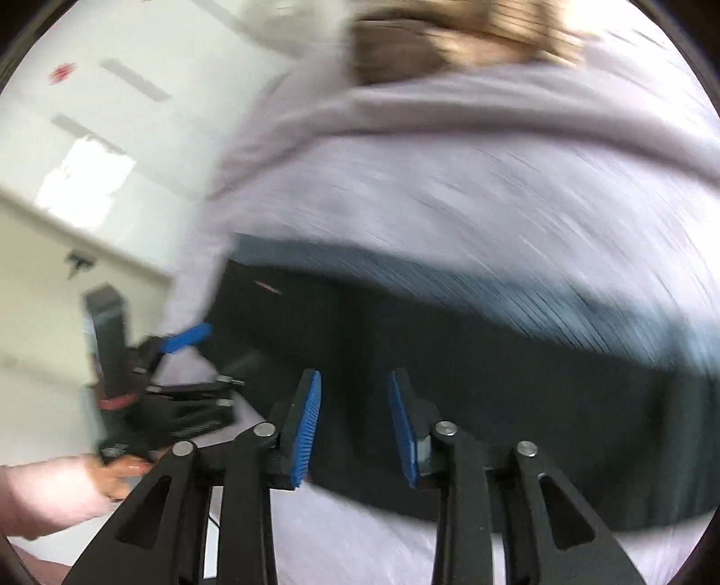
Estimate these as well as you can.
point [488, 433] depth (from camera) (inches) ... 6
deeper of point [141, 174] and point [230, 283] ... point [141, 174]
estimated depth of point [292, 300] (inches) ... 11
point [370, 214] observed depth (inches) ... 11
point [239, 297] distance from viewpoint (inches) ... 14
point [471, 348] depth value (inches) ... 7
